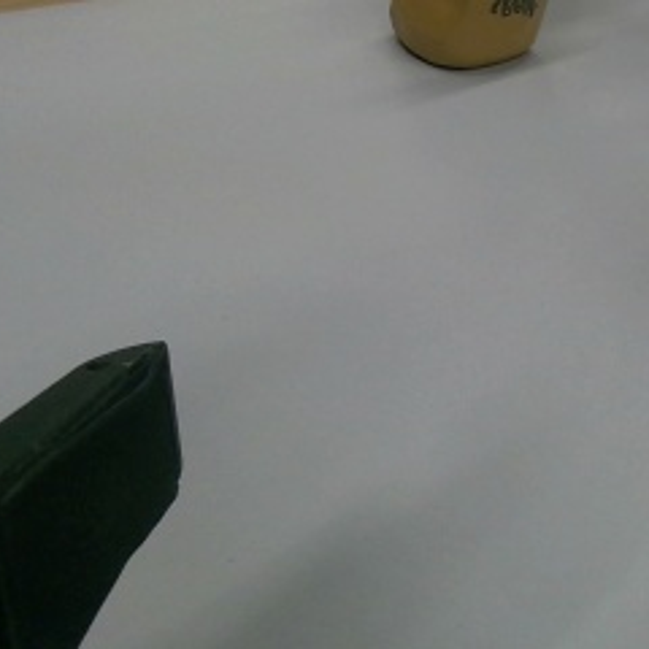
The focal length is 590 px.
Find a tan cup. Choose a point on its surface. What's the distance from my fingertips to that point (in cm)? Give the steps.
Where the fingertips would meet: at (453, 358), depth ~ 11.2 cm
Tan cup: at (458, 33), depth ~ 29.5 cm
Ahead = object depth - fingertip depth = 29.5 - 11.2 = 18.3 cm
Right of the fingertips ~ 2.0 cm
Down from the fingertips ~ -15.3 cm
Straight-line distance = sqrt(ahead**2 + right**2 + down**2) = sqrt(18.3**2 + 2.0**2 + (-15.3)**2) = 23.9 cm
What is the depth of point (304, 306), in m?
0.18
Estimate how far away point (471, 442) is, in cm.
15.7
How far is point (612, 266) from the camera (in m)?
0.21
